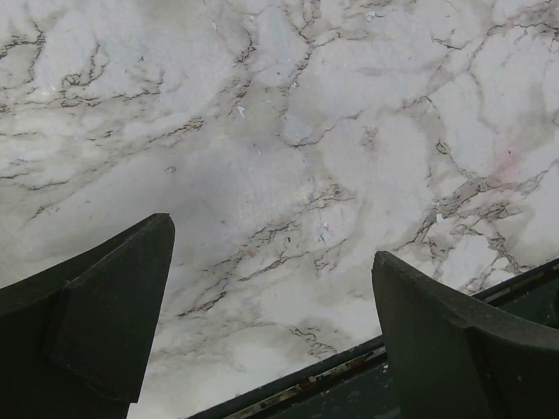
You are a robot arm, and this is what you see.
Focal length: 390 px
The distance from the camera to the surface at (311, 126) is 0.239 m.
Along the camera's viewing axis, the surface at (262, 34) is 0.219 m out.
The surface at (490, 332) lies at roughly 0.072 m from the camera.
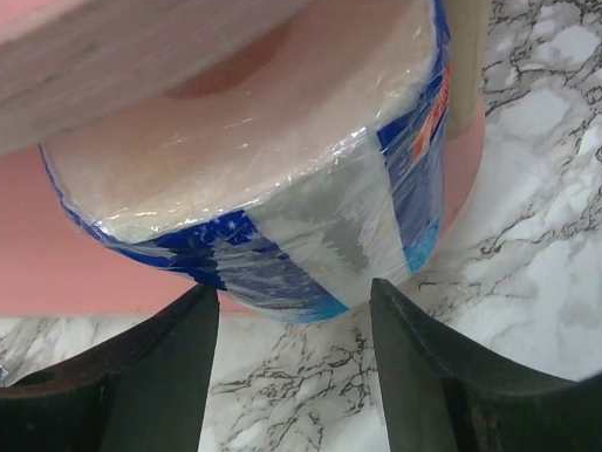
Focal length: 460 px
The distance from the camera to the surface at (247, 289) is 0.137 m.
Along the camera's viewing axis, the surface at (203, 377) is 0.128 m out.
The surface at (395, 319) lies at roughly 0.107 m from the camera.
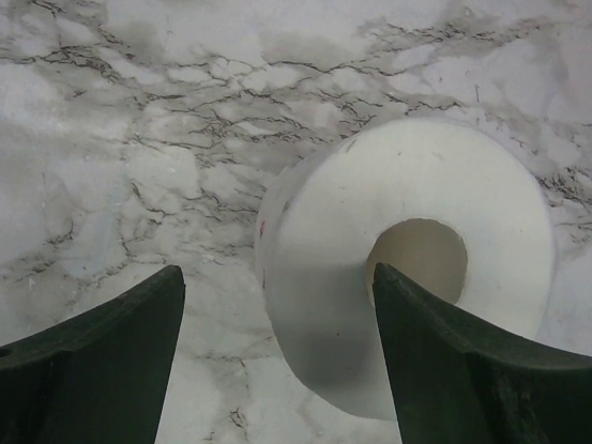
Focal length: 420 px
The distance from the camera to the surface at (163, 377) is 0.123 m.
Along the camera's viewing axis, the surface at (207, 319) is 0.257 m out.
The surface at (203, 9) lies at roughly 0.244 m from the camera.
